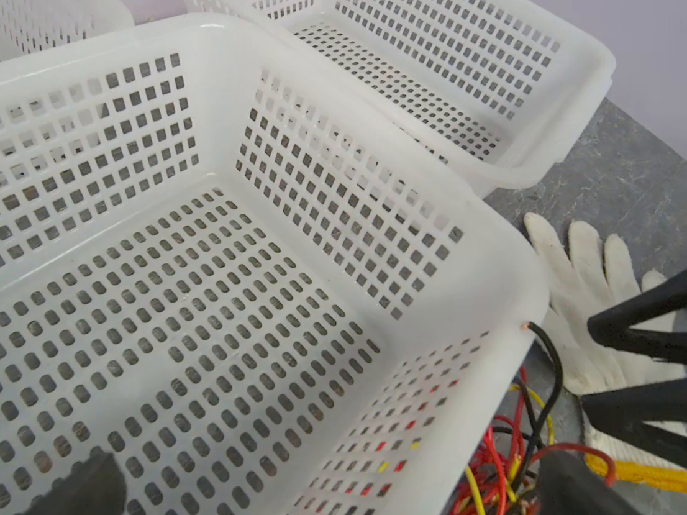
Taken left-right from the claw, the glove is located 0.237 meters to the right.
Taken left-right from the claw, the basket at 489,73 is located 0.183 meters to the right.
The fingertips would come level with the basket at 489,73 after a forward move of 0.405 meters.
The glove lies ahead of the gripper tips, along the gripper axis, by 0.243 meters.
